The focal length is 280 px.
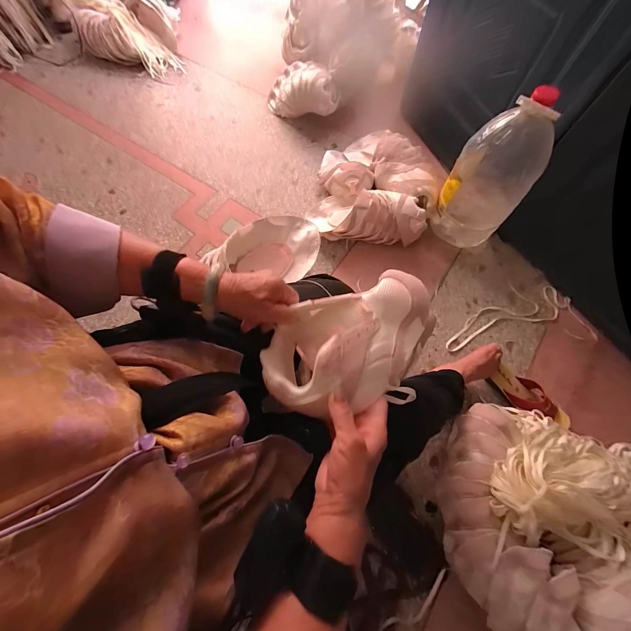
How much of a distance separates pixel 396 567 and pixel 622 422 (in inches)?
27.16

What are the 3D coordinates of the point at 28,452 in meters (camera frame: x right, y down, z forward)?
(-0.141, 0.067, 0.136)

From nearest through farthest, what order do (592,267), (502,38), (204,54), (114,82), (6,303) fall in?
(6,303), (502,38), (592,267), (114,82), (204,54)

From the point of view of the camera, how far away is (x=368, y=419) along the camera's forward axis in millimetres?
299

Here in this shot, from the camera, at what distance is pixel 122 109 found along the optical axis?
122.7cm

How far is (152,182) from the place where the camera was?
102.5cm

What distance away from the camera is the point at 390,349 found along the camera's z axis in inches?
13.08

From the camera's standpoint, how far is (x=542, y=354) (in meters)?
0.80

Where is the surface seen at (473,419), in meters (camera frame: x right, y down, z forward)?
(0.353, 0.233, 0.620)

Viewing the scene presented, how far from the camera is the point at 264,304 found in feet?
1.00

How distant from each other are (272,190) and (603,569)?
1281 mm

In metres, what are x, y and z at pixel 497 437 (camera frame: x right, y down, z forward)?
(0.380, 0.255, 0.580)

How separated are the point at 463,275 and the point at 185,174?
1042mm

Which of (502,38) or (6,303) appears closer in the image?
(6,303)

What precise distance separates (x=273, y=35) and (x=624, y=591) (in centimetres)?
225.1

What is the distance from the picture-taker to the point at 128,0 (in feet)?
3.86

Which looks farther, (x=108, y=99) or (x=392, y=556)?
(x=108, y=99)

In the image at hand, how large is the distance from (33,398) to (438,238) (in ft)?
3.32

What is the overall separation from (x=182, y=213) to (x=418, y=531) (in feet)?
3.90

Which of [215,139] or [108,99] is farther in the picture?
[108,99]

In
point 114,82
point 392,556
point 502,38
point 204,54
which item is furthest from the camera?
point 204,54

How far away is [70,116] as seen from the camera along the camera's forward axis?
1135 millimetres

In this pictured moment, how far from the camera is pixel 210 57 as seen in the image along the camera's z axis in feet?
4.57
